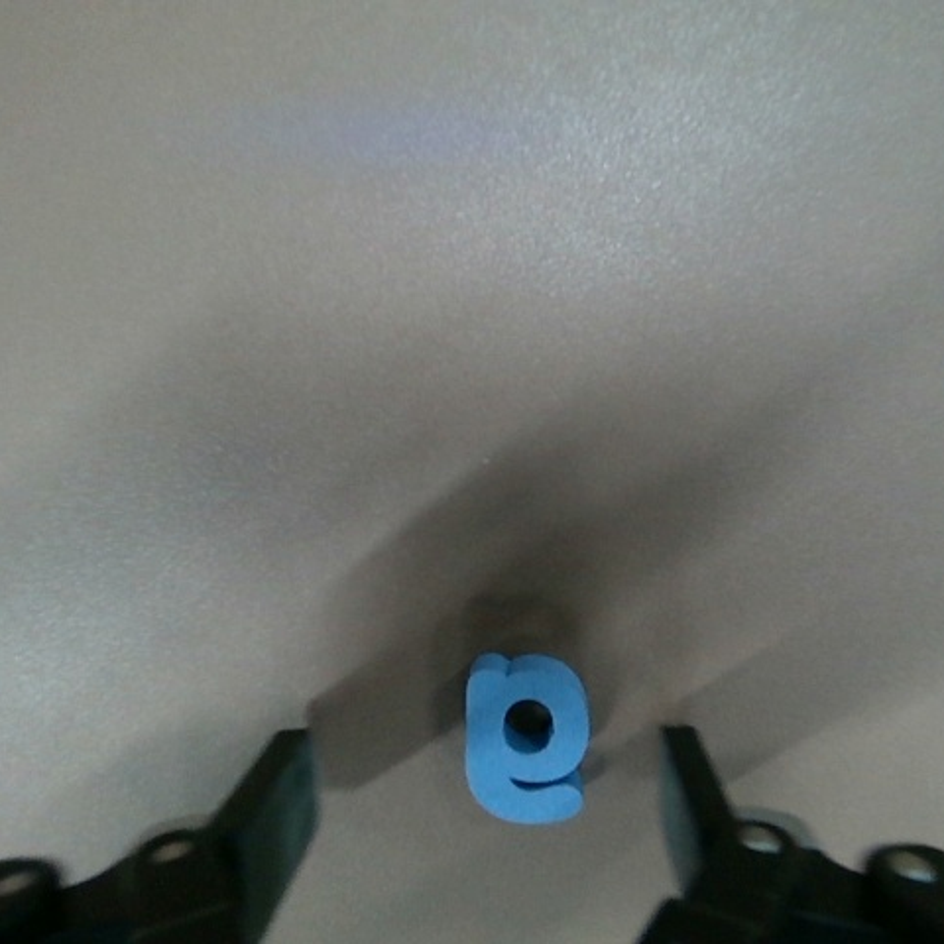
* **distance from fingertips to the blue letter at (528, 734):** 3 centimeters
